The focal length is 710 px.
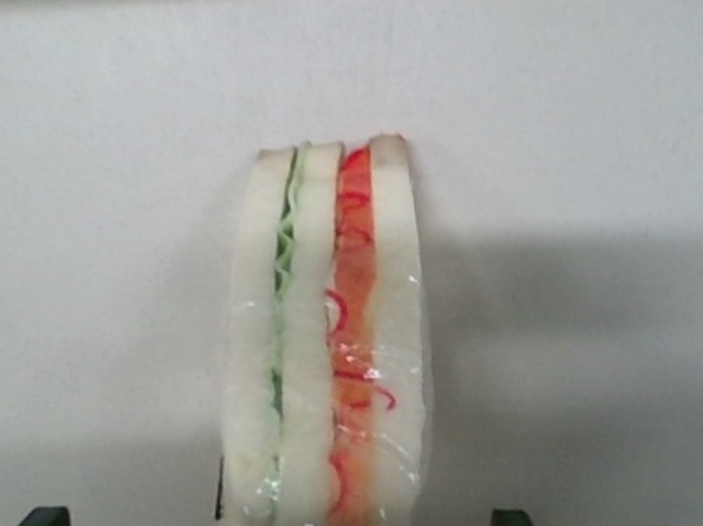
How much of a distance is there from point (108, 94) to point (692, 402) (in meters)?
0.216

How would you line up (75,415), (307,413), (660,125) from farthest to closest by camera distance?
(75,415), (660,125), (307,413)

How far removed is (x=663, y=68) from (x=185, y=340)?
174 mm

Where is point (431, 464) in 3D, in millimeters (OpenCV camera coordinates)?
(28, 70, 243)

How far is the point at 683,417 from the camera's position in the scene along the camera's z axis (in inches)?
9.36

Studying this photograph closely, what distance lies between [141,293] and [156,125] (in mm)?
55

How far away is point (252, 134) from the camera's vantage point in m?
0.225

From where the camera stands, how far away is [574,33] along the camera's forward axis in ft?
0.709

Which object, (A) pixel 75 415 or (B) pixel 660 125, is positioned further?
(A) pixel 75 415

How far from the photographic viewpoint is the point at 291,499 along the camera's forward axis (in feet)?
0.508

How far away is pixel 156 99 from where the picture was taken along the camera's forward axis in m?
0.223

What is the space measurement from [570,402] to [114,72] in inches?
7.21

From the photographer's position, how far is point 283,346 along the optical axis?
16.7cm

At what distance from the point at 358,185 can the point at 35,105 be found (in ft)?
0.365

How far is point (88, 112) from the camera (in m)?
0.225

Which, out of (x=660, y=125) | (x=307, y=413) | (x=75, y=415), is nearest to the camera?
(x=307, y=413)

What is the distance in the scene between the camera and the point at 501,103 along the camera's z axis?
0.221 meters

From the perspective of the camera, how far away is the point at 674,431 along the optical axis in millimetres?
239

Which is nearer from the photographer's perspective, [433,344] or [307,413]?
[307,413]

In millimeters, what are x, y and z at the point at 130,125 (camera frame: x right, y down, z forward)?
(-70, -44, 225)

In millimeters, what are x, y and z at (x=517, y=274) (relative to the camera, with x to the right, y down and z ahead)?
(54, 4, 230)

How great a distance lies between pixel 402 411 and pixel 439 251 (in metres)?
0.081

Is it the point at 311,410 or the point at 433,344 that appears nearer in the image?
the point at 311,410
